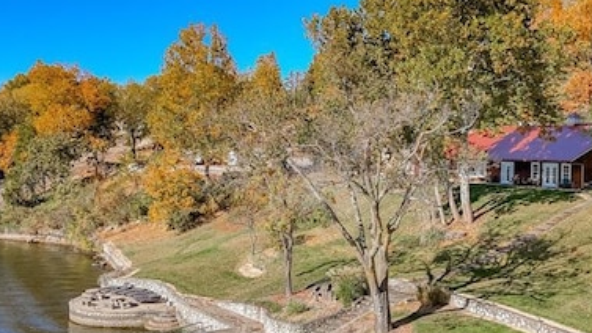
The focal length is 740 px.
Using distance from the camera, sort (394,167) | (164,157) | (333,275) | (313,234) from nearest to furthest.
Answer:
(394,167)
(333,275)
(313,234)
(164,157)

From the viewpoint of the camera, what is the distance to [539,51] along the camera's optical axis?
41.1 metres

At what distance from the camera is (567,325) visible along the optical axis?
27.2 m

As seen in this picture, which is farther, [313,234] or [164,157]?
[164,157]

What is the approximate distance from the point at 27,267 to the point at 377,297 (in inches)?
1606

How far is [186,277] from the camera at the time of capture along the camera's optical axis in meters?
46.0

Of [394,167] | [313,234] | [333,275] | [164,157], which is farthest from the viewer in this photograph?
[164,157]

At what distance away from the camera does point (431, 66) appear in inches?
1540

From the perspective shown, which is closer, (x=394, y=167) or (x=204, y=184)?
(x=394, y=167)

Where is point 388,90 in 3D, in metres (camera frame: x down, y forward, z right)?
(-4.16, 40.28, 5.07)

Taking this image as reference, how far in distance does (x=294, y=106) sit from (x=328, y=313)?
18.6 meters

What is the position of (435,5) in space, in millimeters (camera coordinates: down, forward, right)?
(-8853, 40504, 7694)

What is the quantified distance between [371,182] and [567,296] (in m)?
9.59

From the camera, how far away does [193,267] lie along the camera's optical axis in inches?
1901

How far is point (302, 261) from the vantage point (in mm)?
45098

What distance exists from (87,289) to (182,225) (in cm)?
1279

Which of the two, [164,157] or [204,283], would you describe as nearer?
[204,283]

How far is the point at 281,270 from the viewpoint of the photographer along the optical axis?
4331 cm

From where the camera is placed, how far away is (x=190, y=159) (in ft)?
237

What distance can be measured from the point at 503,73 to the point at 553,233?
937cm

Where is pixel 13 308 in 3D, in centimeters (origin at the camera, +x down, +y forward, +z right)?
(879, 4658, -1742)

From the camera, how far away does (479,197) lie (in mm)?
50918

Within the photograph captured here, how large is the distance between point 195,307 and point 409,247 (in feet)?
41.3
